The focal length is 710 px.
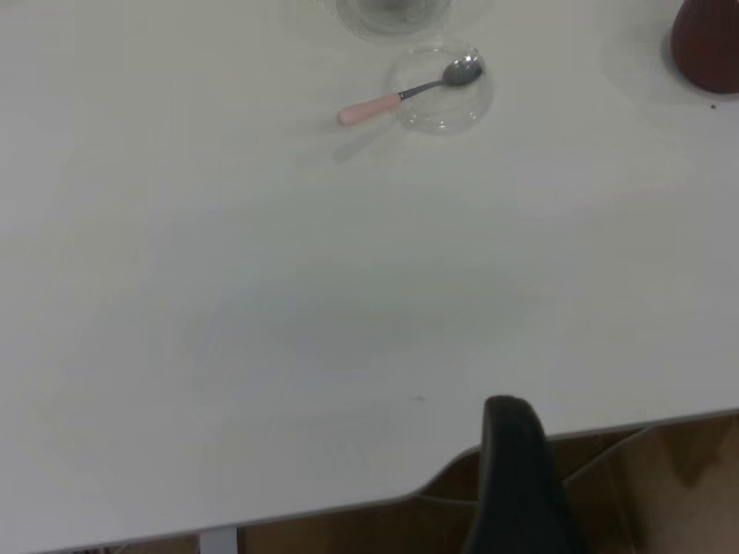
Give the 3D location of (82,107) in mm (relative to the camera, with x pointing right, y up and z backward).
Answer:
(-239, 145, -580)

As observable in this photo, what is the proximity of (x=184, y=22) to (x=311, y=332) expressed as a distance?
1.024 feet

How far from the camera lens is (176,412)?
47.5 centimetres

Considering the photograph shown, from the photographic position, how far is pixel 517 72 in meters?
0.587

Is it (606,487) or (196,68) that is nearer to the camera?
(196,68)

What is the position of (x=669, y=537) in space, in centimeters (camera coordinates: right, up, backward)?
(52.6, -45.5, -128.8)

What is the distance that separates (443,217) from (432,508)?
912 millimetres

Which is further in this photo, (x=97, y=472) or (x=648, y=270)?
(x=648, y=270)

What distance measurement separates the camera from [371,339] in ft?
1.617

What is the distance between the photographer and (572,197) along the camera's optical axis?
0.537 meters

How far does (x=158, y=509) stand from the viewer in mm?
449

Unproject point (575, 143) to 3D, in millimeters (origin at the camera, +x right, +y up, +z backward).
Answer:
(155, 111, -557)

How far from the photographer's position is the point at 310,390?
47.9 centimetres

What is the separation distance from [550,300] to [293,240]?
0.629 feet

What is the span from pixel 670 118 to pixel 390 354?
0.972ft

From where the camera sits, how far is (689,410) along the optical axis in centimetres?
46.9

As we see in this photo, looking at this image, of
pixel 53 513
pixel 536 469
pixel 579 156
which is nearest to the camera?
pixel 536 469

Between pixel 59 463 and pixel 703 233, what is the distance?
0.474m

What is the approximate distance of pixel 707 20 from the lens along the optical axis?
1.750 ft

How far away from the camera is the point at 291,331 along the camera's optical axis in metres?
0.497

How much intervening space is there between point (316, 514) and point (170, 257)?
21.4 cm

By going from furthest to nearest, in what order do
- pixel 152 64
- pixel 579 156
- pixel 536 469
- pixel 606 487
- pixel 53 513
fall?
1. pixel 606 487
2. pixel 152 64
3. pixel 579 156
4. pixel 53 513
5. pixel 536 469

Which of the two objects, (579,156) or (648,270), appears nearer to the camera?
(648,270)
